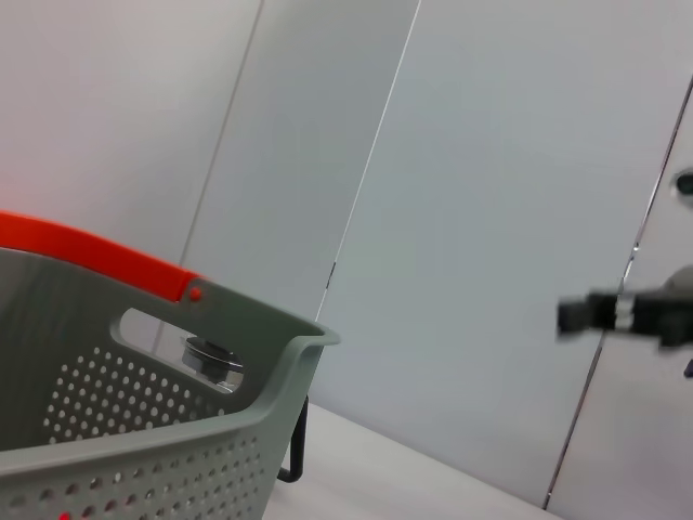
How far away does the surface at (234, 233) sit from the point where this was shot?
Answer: Approximately 722 millimeters
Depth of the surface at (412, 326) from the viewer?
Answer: Approximately 966 millimeters
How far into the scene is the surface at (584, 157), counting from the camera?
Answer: Approximately 897 millimeters
